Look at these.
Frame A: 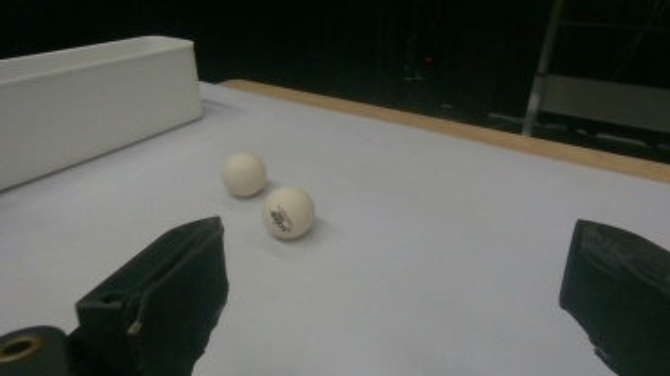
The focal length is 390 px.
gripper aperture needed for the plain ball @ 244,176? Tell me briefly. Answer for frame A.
Side to side, the width of the plain ball @ 244,176 is about 3.8 centimetres.
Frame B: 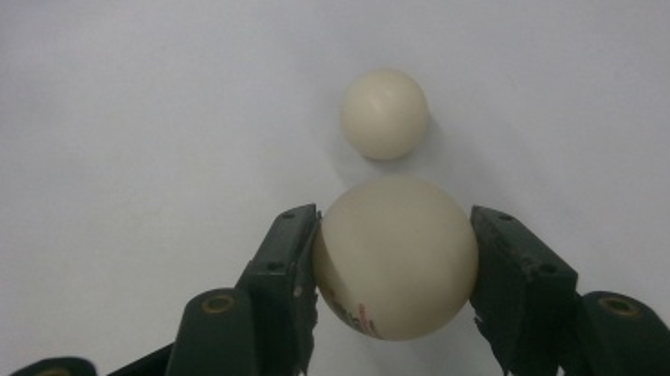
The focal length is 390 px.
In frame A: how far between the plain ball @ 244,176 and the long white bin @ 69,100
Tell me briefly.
Between the plain ball @ 244,176 and the long white bin @ 69,100, the distance is 20.8 centimetres.
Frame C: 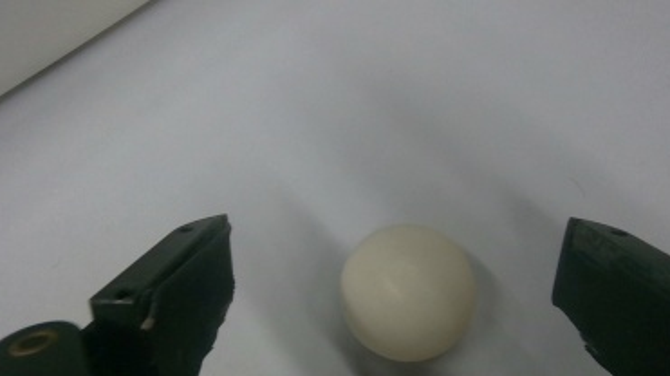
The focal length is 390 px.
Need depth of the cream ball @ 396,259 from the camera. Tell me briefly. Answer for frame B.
Measured from the camera, the cream ball @ 396,259 is 6.9 centimetres away.
